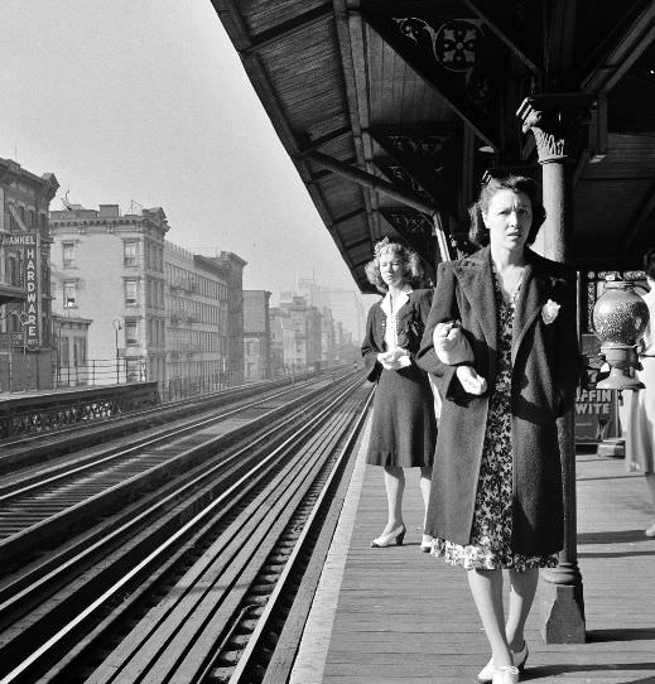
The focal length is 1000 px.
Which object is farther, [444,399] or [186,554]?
[186,554]

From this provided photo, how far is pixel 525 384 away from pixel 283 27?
388 cm

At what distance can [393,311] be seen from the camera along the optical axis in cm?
656

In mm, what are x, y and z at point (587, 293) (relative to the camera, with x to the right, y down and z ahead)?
(2992, -559, 11574)

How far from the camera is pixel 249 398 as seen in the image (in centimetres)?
5031

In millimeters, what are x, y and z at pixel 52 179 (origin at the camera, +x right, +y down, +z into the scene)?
(-14682, -8654, 53529)

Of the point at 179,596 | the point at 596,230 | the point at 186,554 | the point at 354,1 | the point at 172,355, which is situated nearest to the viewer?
the point at 354,1

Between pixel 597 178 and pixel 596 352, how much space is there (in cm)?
190

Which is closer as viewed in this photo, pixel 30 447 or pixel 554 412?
pixel 554 412

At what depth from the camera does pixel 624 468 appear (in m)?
10.8

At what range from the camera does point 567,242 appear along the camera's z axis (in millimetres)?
4323

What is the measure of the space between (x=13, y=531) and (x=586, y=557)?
7213 millimetres

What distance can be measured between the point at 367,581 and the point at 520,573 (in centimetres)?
224

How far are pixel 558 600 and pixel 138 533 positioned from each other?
7.75m

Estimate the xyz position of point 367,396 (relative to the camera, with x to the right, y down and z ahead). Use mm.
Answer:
(1832, 2490, 45581)

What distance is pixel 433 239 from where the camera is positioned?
623 inches

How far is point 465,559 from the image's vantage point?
3577mm

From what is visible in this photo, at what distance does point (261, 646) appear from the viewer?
236 inches

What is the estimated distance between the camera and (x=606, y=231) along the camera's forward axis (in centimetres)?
1149

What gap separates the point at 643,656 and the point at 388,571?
7.06 ft

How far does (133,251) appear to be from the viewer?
234 ft

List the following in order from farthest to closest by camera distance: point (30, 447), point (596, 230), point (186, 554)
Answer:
point (30, 447) > point (596, 230) > point (186, 554)

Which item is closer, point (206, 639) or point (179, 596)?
point (206, 639)
